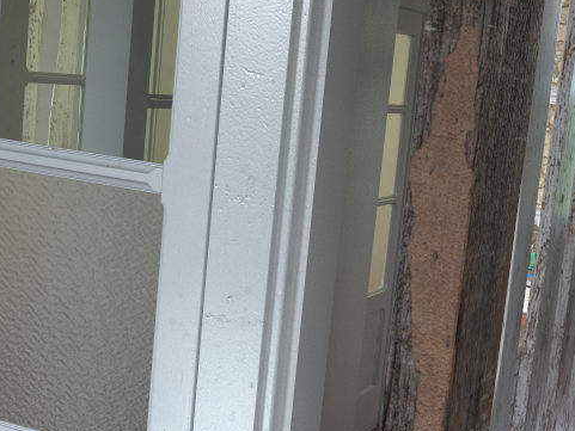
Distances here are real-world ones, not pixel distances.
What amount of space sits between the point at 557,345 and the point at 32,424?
835 mm

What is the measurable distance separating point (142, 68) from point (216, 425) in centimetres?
50

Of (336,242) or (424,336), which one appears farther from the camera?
(336,242)

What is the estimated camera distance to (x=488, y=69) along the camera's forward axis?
981 millimetres

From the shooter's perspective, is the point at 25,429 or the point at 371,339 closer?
the point at 25,429

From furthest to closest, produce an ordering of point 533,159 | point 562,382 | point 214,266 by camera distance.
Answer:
point 562,382 > point 214,266 > point 533,159

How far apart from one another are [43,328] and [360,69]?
2.83m

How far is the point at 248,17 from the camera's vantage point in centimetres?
139

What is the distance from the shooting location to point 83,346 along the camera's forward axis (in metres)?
1.59

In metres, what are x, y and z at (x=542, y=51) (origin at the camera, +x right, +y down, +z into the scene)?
(0.32, -0.21, 1.31)

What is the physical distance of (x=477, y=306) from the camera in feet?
3.51

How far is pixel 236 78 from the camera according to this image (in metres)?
1.41

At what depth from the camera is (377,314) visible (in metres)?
5.16

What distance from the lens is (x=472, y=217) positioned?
1.01 m

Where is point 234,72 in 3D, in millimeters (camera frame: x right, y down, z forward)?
(-67, -187, 1407)

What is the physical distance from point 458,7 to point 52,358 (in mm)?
911

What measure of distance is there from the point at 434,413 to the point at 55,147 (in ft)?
2.59

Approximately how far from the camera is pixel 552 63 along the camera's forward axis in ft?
4.50

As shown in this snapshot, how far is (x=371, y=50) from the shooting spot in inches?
171

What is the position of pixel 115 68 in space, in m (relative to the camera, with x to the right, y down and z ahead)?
(-0.24, -0.21, 1.53)

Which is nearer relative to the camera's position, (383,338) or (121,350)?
(121,350)

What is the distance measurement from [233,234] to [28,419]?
484 millimetres

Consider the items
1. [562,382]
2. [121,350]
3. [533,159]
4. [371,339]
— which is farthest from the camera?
[371,339]
